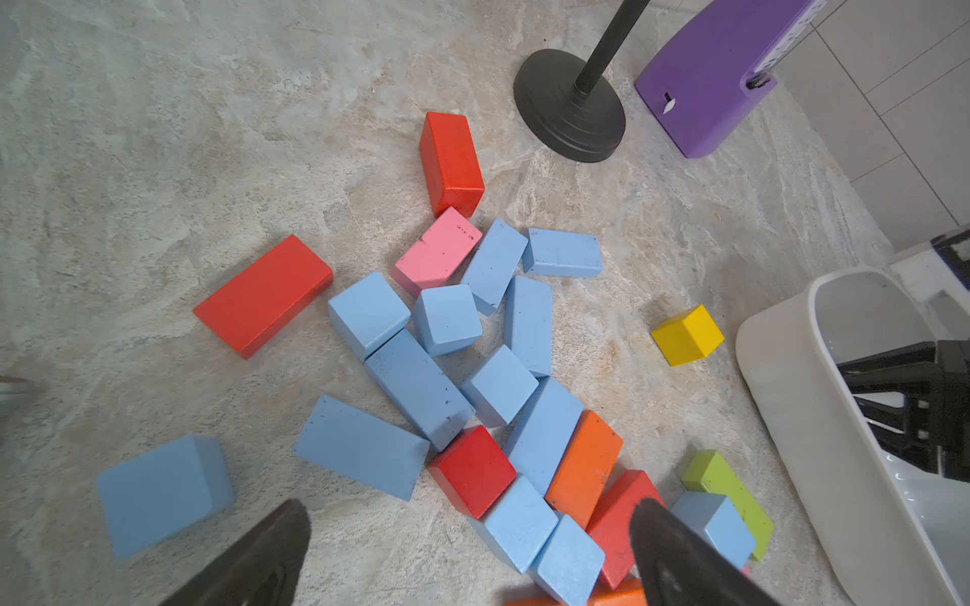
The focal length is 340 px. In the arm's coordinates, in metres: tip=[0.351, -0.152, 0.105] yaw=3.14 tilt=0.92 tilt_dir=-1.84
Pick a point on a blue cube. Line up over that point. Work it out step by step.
Blue cube: at (369, 310)
Where the gripper would land: (414, 492)
Offset right in the image ≈ -0.032 m
Offset up in the image ≈ 0.078 m
Image right, in the arm's axes = (cos(yaw), sin(yaw)) = (cos(3.14), sin(3.14)) = (-1.000, 0.002)
Image up, in the arm's axes = (-sin(yaw), cos(yaw)) = (-0.002, -1.000)
Move = offset right × image right + offset up × image up = -0.032 × (-1.000, 0.002) + 0.078 × (-0.002, -1.000) = (0.032, -0.078) m
New position = tip + move = (0.351, -0.152) + (0.032, -0.078) = (0.383, -0.230) m
Length of the move = √(0.032² + (-0.078)²) = 0.084 m
Lined up to begin with (within 0.02 m)? 0.084 ≥ 0.02, so no
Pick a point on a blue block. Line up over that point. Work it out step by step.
Blue block: at (166, 489)
Where the gripper would land: (414, 492)
Offset right in the image ≈ -0.094 m
Offset up in the image ≈ 0.005 m
Image right, in the arm's axes = (cos(yaw), sin(yaw)) = (cos(3.14), sin(3.14)) = (-1.000, 0.002)
Image up, in the arm's axes = (-sin(yaw), cos(yaw)) = (-0.002, -1.000)
Move = offset right × image right + offset up × image up = -0.094 × (-1.000, 0.002) + 0.005 × (-0.002, -1.000) = (0.094, -0.005) m
New position = tip + move = (0.351, -0.152) + (0.094, -0.005) = (0.445, -0.157) m
Length of the move = √(0.094² + (-0.005)²) = 0.094 m
Lined up to begin with (within 0.02 m)? 0.094 ≥ 0.02, so no
